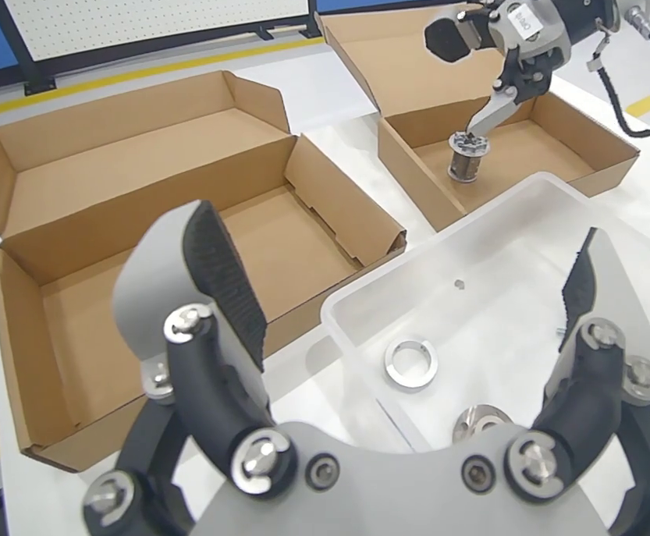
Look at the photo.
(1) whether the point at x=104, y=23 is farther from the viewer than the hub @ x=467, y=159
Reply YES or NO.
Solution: YES
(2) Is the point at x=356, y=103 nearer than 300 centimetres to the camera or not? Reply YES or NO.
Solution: YES
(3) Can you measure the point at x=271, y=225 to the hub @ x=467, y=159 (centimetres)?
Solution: about 26.7 centimetres
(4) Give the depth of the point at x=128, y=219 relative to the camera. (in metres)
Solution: about 0.438 metres
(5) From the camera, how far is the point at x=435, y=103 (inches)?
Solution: about 20.3 inches
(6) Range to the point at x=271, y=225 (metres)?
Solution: about 0.475 metres
